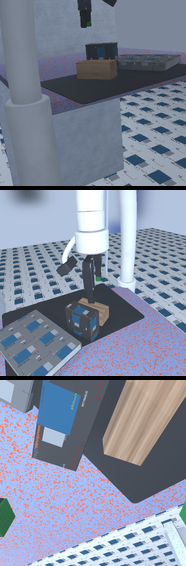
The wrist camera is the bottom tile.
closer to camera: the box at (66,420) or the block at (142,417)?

The box.

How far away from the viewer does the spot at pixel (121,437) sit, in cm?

About 16 cm.

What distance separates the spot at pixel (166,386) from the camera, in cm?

About 13 cm.

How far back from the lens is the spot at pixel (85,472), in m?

About 0.25 m.

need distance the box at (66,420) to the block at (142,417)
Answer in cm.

About 8 cm.

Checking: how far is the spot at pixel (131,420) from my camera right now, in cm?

About 15 cm.

